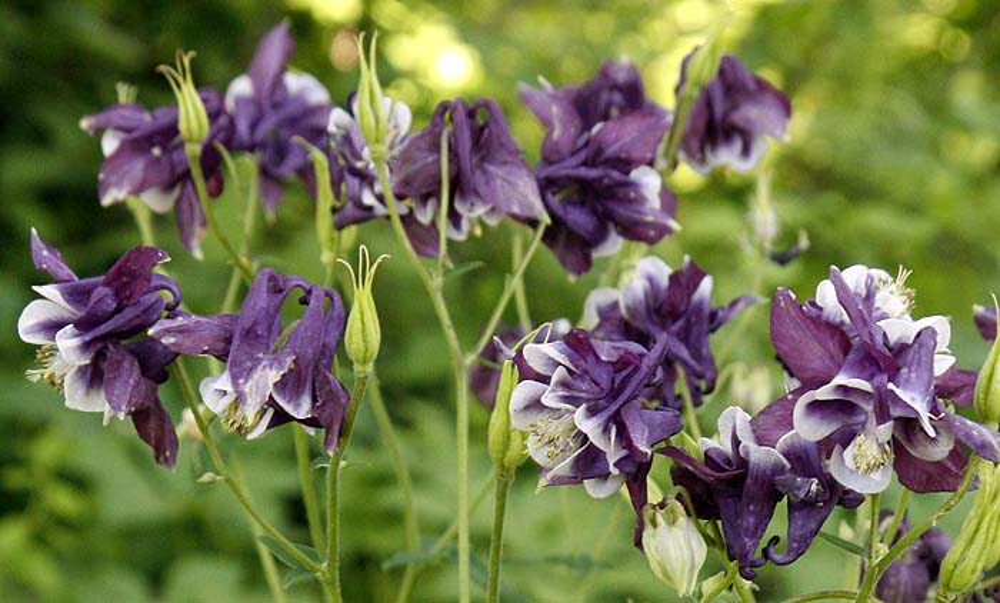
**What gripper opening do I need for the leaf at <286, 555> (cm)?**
0.5

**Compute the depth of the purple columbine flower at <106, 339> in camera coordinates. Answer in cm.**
39.7

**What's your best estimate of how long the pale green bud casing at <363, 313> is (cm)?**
2.5

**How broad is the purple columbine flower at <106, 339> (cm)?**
3.4

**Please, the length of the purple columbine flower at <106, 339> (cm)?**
5.4

